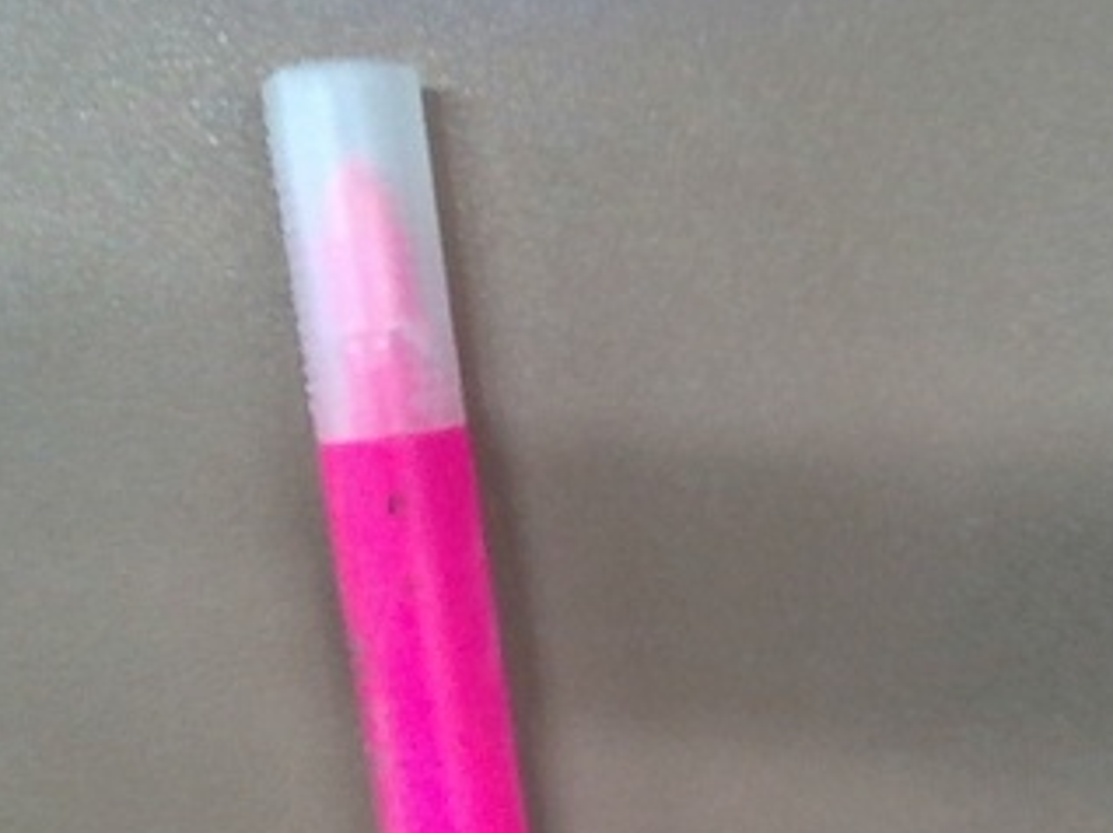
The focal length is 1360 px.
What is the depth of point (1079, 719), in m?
0.14
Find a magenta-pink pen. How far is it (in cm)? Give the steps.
Position in the image: (344, 120)
Edge pixels: (358, 695), (503, 674)
Apparent size = √((503 − 358)² + (695 − 674)²) = 147 px
Physical size ≈ 1.4 cm
Distance from the camera = focal length × physical size ÷ apparent size = 1360 × 1.4 ÷ 147 = 13.0 cm
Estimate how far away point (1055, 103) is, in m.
0.13
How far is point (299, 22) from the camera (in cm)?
13.4
